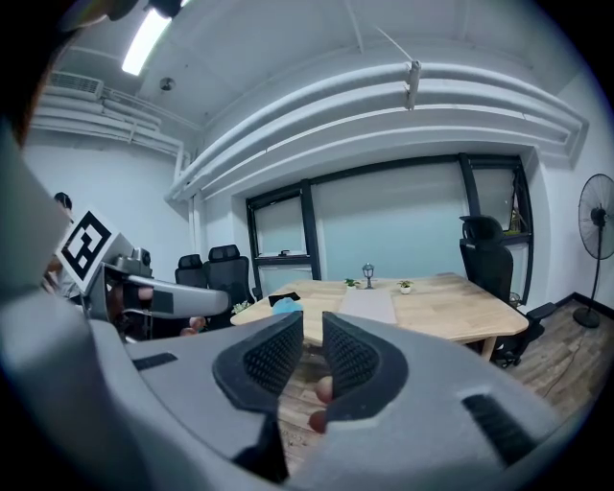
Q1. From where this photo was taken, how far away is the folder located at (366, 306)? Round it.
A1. 58 cm

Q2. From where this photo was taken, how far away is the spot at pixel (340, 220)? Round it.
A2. 150 cm

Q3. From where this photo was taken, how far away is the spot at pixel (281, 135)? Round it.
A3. 101 cm

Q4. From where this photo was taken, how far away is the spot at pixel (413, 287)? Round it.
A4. 78 cm

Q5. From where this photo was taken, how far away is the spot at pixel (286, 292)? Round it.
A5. 103 cm

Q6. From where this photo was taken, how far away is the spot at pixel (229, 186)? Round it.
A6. 170 cm

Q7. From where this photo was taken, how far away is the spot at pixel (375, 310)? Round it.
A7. 54 cm

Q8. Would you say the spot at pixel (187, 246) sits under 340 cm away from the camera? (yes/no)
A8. yes

